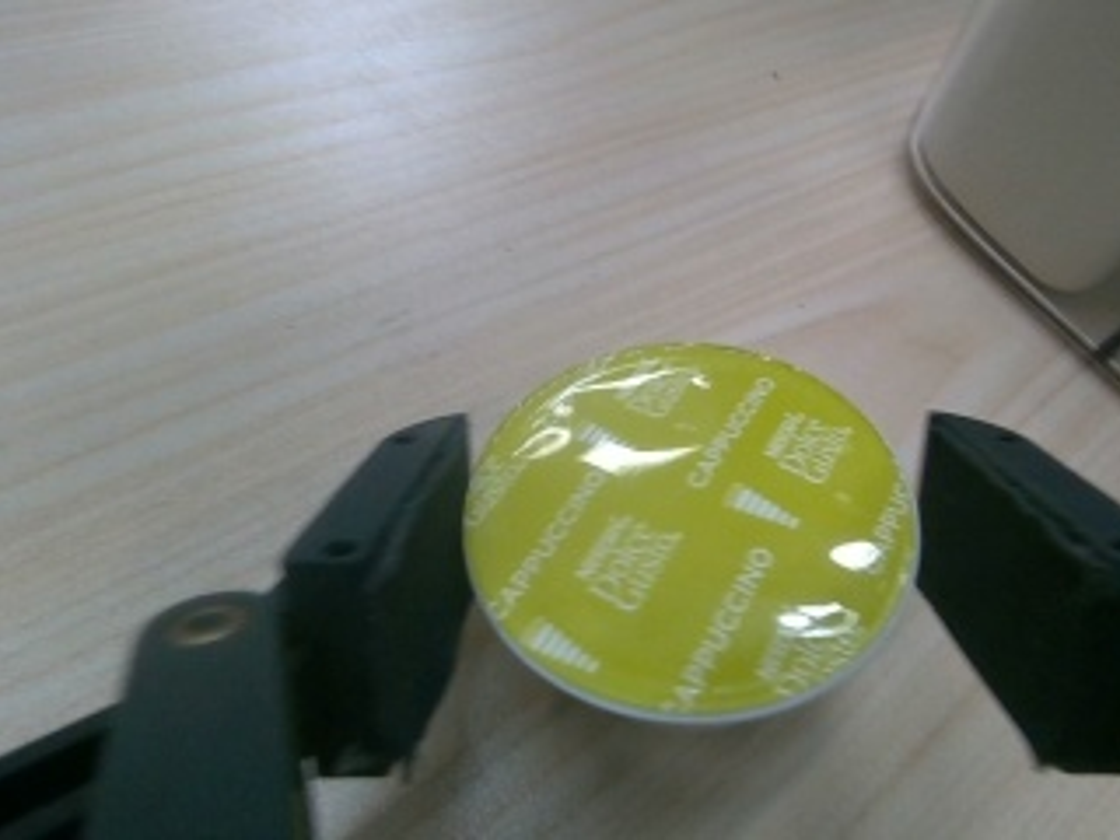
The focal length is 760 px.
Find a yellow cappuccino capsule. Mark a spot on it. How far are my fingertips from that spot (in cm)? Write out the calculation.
Where the fingertips would meet: pixel (688, 471), depth: about 11.4 cm
Yellow cappuccino capsule: pixel (691, 509), depth: about 8.0 cm
Forward = object depth - fingertip depth = 8.0 - 11.4 = -3.4 cm
Right of the fingertips: about -0.2 cm
Down from the fingertips: about 0.2 cm
Distance = sqrt(forward^2 + right^2 + down^2) = sqrt((-3.4)^2 + (-0.2)^2 + 0.2^2) = 3.4 cm
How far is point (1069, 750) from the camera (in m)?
0.07
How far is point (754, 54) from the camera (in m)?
0.21
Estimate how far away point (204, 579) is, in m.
0.11
